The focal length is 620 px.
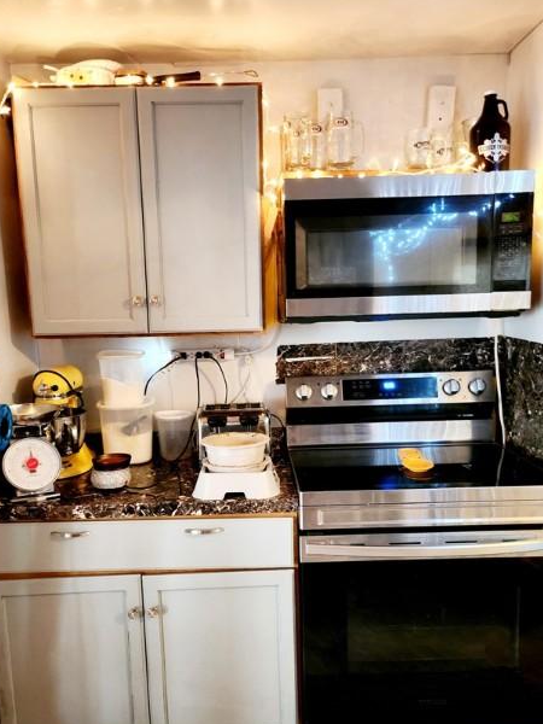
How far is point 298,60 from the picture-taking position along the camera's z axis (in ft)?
7.58

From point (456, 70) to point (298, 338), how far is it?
1130 millimetres

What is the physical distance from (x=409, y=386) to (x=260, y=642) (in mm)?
1033

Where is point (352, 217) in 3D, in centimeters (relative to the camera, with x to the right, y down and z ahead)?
(26, -45, 199)

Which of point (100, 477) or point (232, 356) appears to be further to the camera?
point (232, 356)

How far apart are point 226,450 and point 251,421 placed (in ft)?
0.79

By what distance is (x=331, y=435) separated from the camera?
2.25 m

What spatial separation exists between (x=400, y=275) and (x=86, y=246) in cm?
103

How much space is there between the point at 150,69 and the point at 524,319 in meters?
1.60

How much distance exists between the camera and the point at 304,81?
232 cm

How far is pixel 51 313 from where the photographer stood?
6.91 feet

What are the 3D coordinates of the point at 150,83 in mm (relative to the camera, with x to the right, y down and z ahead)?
(-393, -899, 2063)

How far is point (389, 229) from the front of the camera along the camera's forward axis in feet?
6.54

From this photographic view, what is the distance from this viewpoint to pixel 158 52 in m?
2.21

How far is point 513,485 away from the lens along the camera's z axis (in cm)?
177

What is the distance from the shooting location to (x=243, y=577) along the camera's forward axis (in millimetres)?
1816

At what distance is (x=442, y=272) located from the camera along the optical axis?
79.1 inches

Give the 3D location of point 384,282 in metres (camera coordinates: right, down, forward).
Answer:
(0.36, -0.25, 2.01)

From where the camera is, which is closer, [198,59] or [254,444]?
[254,444]

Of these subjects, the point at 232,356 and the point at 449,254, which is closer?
the point at 449,254

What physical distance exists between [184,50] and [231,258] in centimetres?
75
